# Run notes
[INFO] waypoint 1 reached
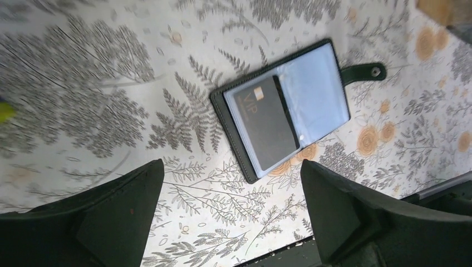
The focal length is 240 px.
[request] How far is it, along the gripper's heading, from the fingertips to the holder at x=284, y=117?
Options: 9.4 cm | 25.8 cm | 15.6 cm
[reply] 9.4 cm
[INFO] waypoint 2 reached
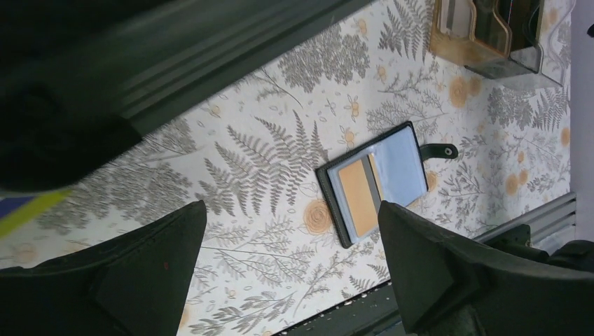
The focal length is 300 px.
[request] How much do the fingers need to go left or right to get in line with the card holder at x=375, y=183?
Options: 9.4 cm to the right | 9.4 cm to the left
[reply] 9.4 cm to the right
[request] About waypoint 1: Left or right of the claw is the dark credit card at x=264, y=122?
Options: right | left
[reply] right
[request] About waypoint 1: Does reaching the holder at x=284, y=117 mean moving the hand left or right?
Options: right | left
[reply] right
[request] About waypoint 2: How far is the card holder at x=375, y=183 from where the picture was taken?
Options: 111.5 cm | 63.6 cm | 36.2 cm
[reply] 36.2 cm
